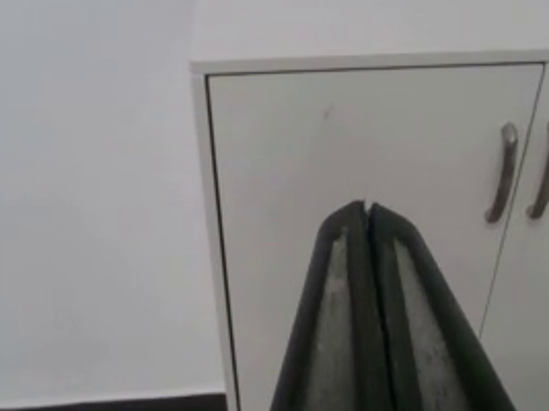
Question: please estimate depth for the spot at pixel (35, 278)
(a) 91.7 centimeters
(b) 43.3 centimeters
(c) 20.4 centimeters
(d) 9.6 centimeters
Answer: (a) 91.7 centimeters

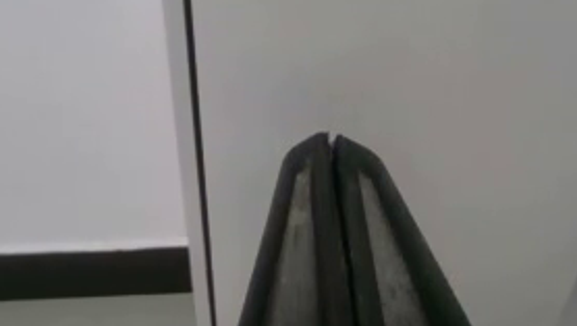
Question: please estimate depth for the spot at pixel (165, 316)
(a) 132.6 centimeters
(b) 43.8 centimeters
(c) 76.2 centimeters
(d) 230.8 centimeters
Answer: (c) 76.2 centimeters

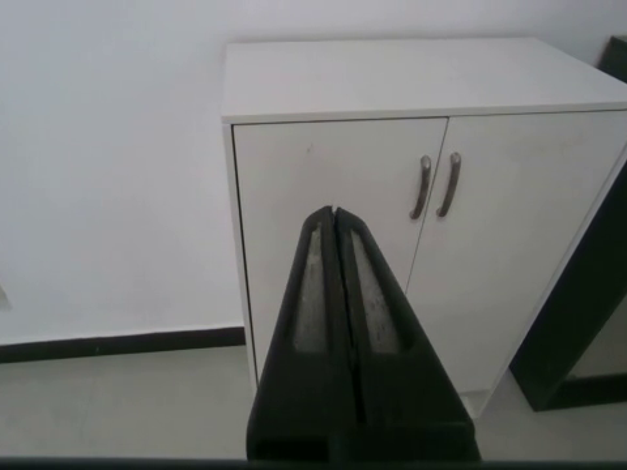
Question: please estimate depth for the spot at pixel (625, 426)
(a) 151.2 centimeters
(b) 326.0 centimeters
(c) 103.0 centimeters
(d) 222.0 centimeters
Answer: (c) 103.0 centimeters

